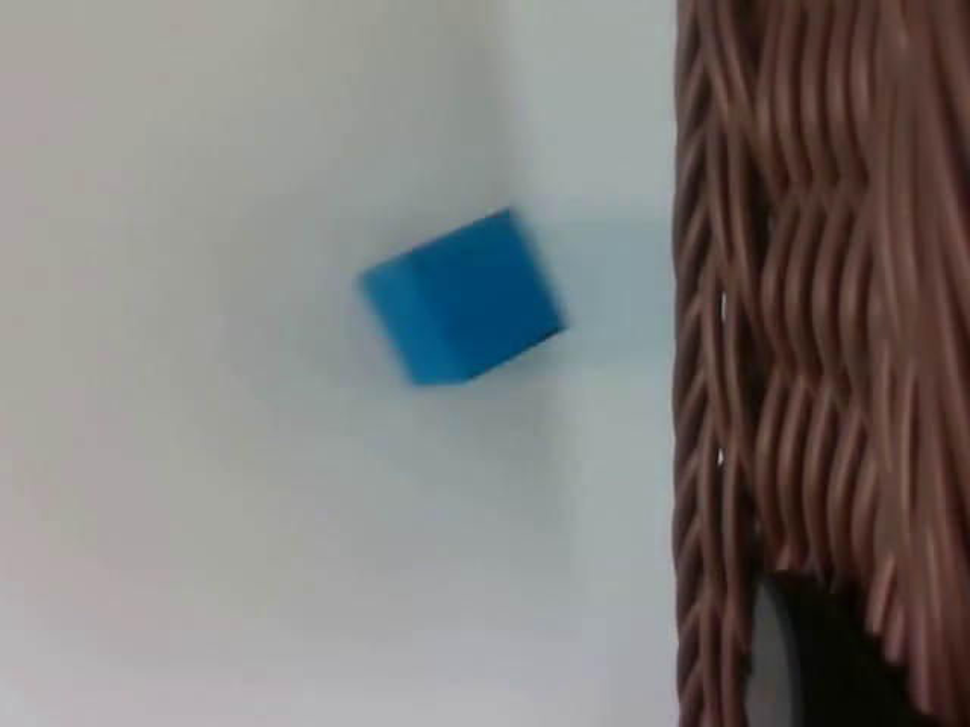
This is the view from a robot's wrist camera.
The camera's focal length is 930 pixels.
What's the large blue block's width (cm)? 6.3cm.
